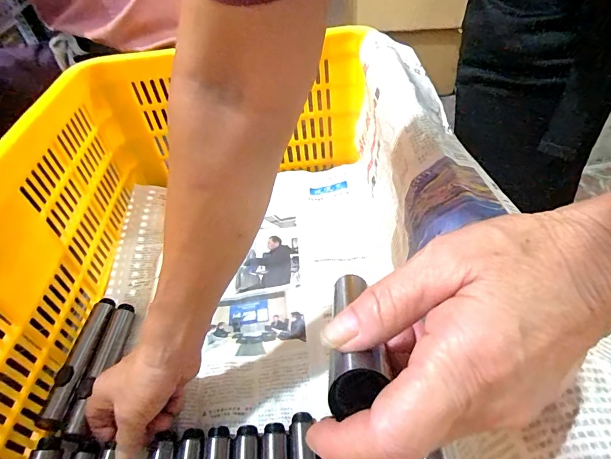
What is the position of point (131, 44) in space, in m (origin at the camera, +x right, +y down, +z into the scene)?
(-0.266, -0.282, 0.576)

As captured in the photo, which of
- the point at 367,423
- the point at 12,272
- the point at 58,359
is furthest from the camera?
the point at 58,359

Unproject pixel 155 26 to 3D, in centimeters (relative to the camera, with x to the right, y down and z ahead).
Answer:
(-23.0, -31.1, 57.6)

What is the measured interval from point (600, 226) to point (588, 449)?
0.09 m

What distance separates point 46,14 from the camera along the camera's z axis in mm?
591

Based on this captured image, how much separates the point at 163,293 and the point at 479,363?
246 mm

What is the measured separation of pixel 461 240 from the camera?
14.8 centimetres

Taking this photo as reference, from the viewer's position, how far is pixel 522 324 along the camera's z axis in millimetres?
125

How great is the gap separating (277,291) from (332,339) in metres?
0.33

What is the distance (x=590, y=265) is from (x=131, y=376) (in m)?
0.32

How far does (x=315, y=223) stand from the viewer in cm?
57.6

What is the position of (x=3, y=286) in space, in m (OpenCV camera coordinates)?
(-0.274, 0.052, 0.341)

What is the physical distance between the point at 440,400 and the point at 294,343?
32.2 centimetres

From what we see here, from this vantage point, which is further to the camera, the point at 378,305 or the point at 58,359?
the point at 58,359

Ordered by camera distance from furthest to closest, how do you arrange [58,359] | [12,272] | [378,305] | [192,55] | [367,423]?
[58,359], [12,272], [192,55], [378,305], [367,423]

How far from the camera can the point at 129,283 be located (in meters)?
0.51

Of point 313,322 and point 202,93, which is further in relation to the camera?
point 313,322

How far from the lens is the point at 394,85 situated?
1.296ft

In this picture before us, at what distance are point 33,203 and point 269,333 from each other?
0.945ft

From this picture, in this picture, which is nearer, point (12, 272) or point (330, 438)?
point (330, 438)

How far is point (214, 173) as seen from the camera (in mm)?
257

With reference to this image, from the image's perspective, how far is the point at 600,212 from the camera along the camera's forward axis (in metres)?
0.14

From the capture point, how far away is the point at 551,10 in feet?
1.12
